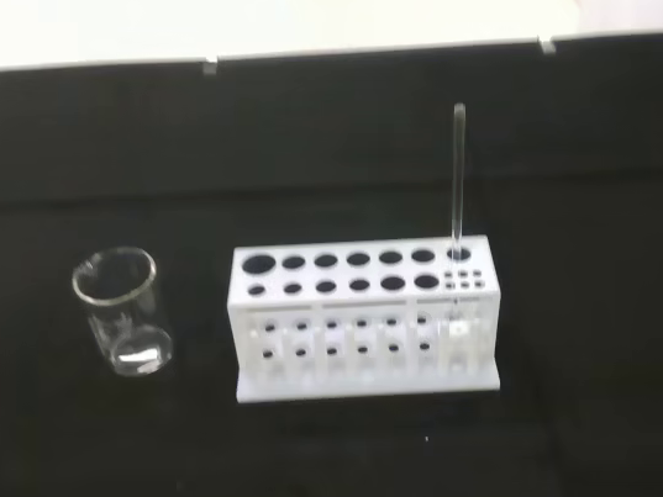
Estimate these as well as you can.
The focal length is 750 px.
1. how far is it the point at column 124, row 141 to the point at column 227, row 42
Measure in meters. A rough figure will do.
Approx. 1.92 meters
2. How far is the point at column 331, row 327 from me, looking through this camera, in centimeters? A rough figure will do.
Approx. 66 centimeters
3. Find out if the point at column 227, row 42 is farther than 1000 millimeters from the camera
Yes
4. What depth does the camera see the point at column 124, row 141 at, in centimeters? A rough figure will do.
Approx. 98 centimeters
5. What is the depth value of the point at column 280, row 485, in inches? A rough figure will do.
Approx. 24 inches
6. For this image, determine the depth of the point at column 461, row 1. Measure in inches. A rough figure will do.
Approx. 115 inches
